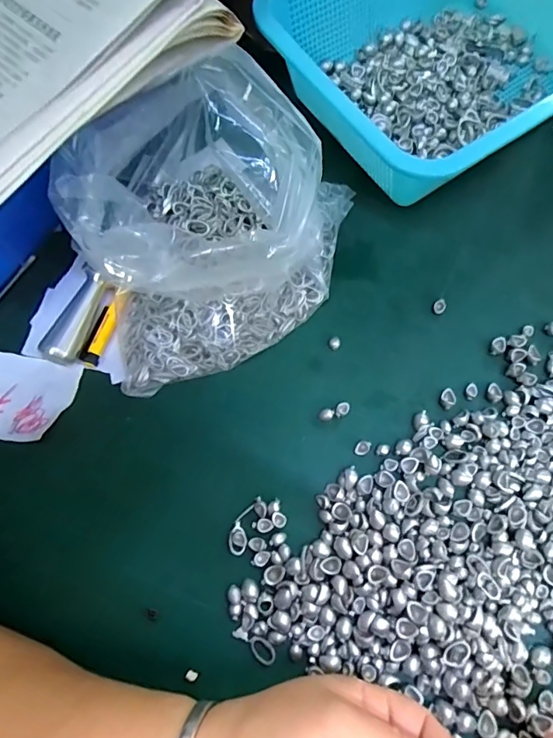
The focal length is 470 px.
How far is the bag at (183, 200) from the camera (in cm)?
28.9
